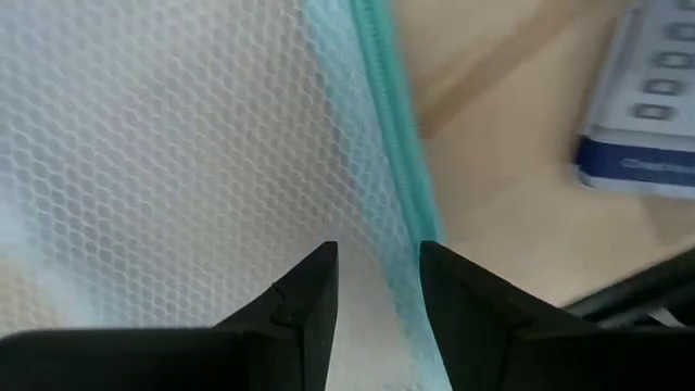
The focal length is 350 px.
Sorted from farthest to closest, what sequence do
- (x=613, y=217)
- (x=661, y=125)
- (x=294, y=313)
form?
(x=613, y=217) → (x=661, y=125) → (x=294, y=313)

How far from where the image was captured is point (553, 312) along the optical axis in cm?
6.4

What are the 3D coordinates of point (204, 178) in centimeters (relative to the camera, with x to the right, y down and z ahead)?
(-4.4, -0.6, 10.5)

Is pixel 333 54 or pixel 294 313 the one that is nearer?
pixel 294 313

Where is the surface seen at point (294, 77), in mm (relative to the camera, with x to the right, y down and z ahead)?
(-15, -32, 94)

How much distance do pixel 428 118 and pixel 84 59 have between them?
3.67 inches

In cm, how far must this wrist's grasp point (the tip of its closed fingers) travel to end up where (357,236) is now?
1.1

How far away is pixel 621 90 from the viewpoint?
3.41 inches

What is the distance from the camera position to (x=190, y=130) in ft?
0.33

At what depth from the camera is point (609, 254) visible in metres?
0.12

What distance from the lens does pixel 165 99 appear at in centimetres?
9.5

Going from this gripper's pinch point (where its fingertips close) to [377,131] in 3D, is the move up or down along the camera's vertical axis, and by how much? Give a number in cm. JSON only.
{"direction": "up", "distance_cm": 3.8}

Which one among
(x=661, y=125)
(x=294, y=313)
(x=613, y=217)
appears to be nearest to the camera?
(x=294, y=313)

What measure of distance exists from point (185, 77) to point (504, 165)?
9.4 cm

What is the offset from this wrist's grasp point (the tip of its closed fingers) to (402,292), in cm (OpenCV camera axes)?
(0.8, 1.4, 1.4)

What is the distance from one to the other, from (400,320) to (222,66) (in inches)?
3.98

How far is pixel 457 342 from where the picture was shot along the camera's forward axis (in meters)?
0.08

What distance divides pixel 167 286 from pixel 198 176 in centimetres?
4.3

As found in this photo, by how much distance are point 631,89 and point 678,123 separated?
0.053 ft

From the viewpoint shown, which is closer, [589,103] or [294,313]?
[294,313]

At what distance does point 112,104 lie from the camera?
9.6cm

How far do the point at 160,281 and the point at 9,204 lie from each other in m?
0.05

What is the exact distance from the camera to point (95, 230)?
0.11 metres

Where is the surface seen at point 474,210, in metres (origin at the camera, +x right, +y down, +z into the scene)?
(0.039, 0.003, 0.111)

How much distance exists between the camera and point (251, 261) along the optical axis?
0.383 ft

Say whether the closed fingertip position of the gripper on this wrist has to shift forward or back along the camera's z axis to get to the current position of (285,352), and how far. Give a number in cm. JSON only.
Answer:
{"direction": "back", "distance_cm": 6.1}
